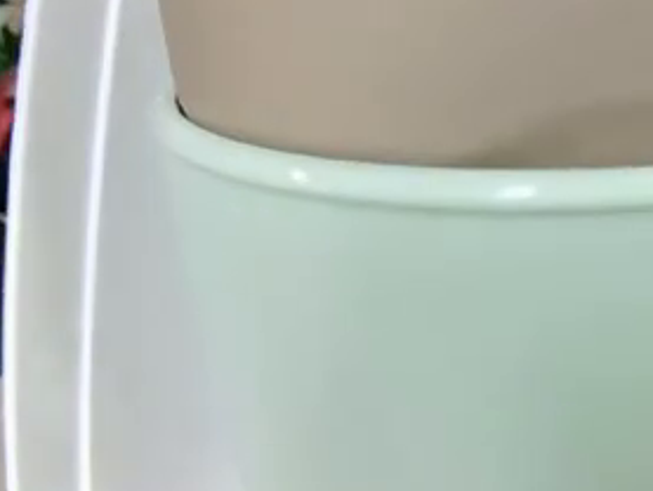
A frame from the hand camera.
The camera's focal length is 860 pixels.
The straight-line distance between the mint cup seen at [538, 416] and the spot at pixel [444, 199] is 2 cm.
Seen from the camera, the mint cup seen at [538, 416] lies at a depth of 7 cm.
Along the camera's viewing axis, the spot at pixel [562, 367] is 7 cm out.
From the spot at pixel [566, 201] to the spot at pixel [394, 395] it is 2 cm.
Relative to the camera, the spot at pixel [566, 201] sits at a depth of 6 cm.
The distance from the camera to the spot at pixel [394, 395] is 7 cm.
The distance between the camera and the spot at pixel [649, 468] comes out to 7 cm.
